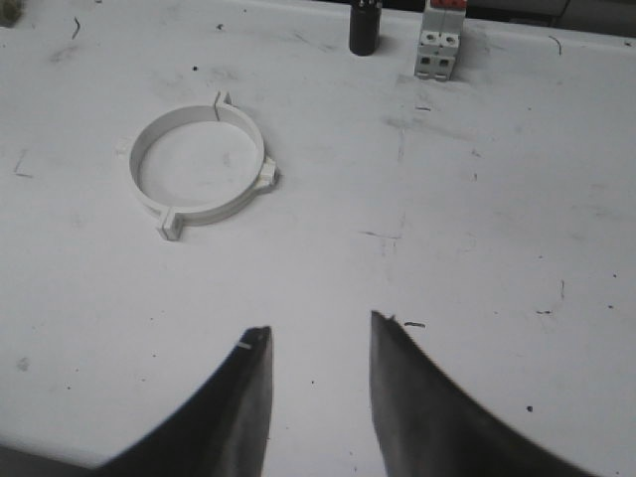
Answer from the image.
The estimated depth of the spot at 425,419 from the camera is 74 millimetres.
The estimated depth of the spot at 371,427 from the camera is 335 millimetres.
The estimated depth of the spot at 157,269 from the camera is 397 millimetres.
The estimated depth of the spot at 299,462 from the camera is 326 millimetres.
